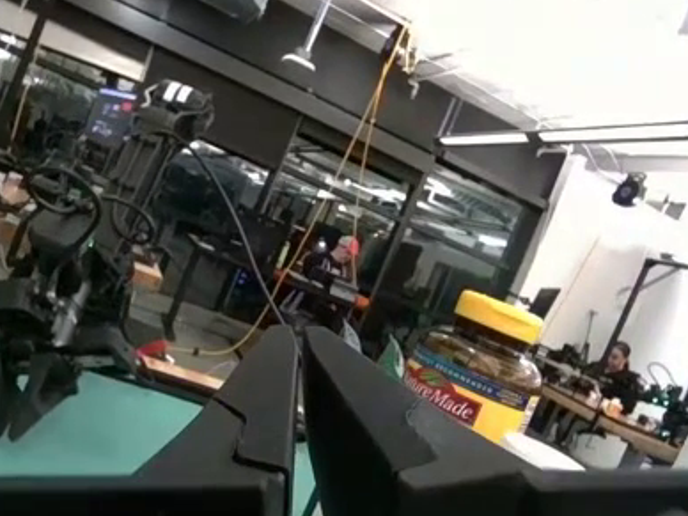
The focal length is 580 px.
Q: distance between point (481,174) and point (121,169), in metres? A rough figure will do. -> 4.71 metres
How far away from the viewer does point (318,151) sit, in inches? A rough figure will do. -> 187 inches
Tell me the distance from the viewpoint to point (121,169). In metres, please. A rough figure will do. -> 0.64 metres
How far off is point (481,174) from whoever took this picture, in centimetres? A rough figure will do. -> 510 centimetres
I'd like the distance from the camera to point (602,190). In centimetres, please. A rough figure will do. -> 496 centimetres
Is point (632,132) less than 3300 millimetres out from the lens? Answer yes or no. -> no
